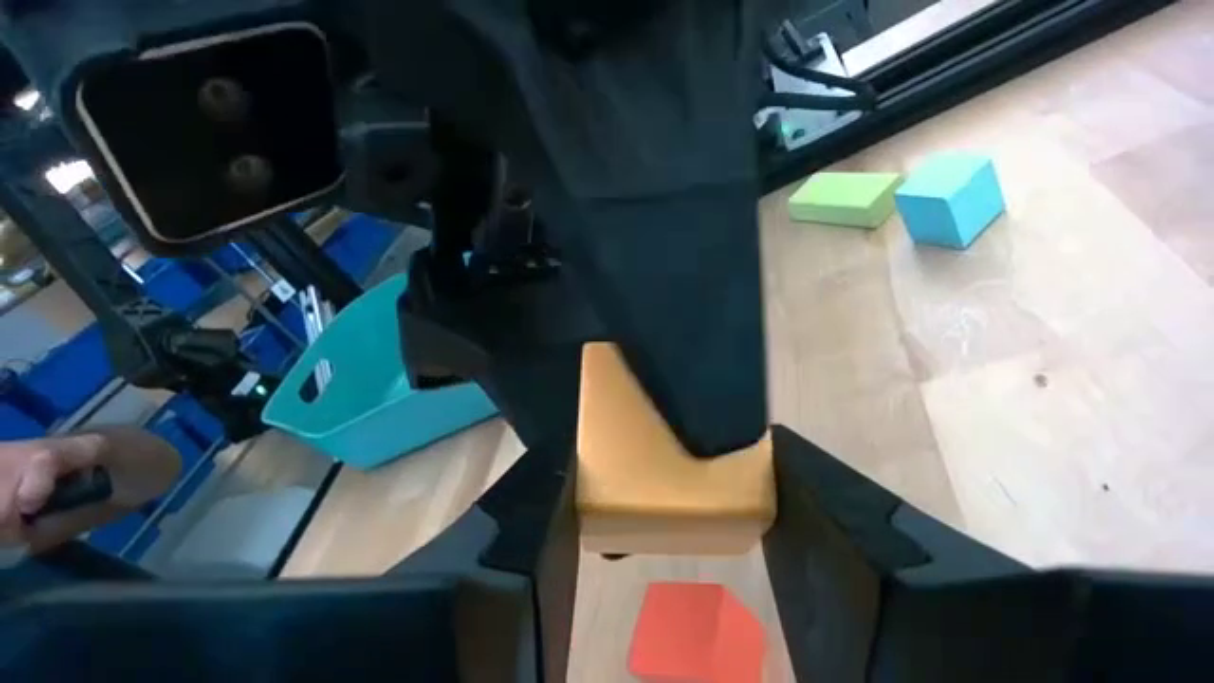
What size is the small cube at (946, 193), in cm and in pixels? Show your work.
Physical size ~ 4.0 cm
Opposite edges: (920, 167), (983, 230)
Size in the image = sqrt((983 - 920)**2 + (230 - 167)**2) = 89 px
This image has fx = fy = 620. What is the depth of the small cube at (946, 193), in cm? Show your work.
Distance = focal length * physical size / size in the image = 620 * 4.0 / 89 = 27.9 cm
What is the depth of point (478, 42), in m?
0.08
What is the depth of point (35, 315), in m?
2.57
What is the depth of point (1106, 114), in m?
0.29
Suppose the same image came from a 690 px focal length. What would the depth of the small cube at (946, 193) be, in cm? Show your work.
Distance = focal length * physical size / size in the image = 690 * 4.0 / 89 = 31.0 cm
